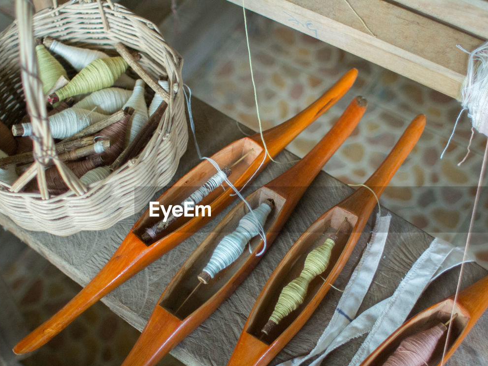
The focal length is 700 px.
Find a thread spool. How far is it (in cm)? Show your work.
Position in the image: (302, 281)
Endpoints: (264, 333), (346, 219)
Span in pixels = √((346 - 264)² + (333 - 219)²) = 140 px
Physical span ≈ 11.0 cm
Distance = focal length · physical span / span in pixels = 700 · 11.0 / 140 = 55.0 cm
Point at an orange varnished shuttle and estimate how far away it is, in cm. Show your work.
Position in the image: (186, 227)
Endpoints: (15, 352), (354, 68)
Span in pixels = √((354 - 15)² + (352 - 68)²) = 442 px
Physical span ≈ 37.3 cm
Distance = focal length · physical span / span in pixels = 700 · 37.3 / 442 = 59.1 cm
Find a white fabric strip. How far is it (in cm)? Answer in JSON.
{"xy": [401, 303], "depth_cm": 56.7}
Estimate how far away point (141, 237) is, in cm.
57.2
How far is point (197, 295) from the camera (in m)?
0.567
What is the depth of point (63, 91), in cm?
63.2
